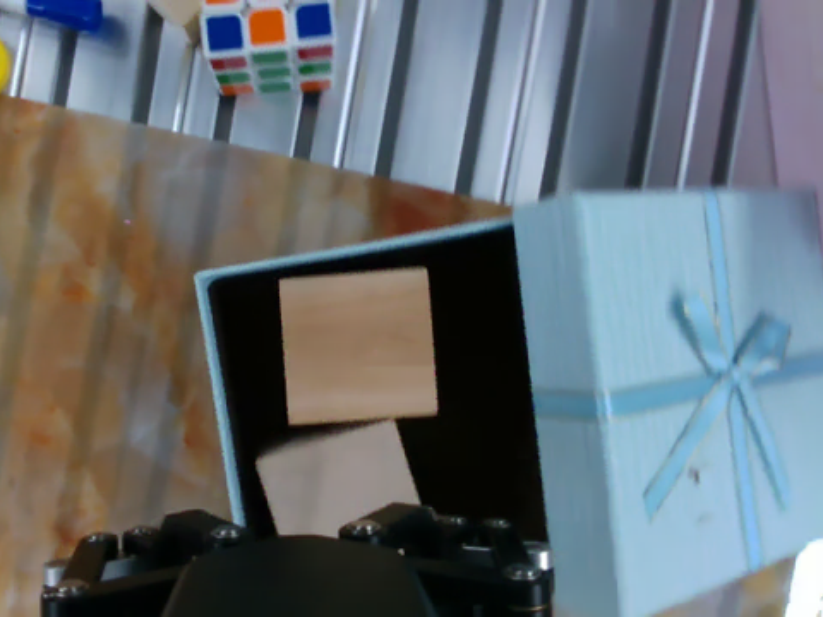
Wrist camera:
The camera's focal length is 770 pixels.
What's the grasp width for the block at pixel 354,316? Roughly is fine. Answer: 0.06 meters
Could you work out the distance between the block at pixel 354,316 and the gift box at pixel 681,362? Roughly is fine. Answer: 0.12 meters
